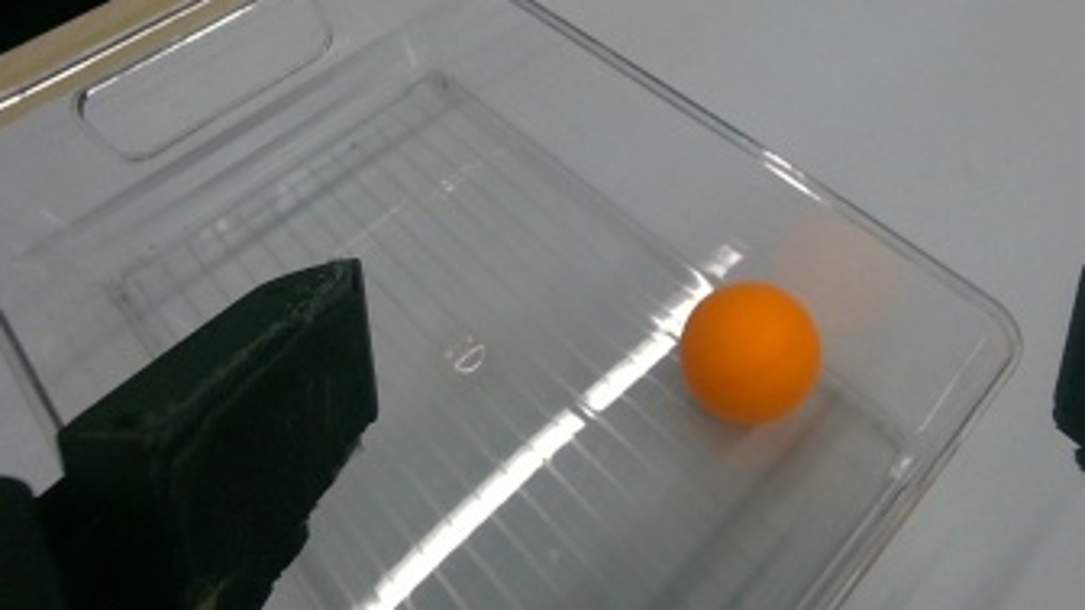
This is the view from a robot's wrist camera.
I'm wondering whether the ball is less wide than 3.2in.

Yes

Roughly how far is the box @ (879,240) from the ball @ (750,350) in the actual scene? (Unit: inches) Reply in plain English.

roughly 3.5in

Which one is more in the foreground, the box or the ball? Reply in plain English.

That's the ball.

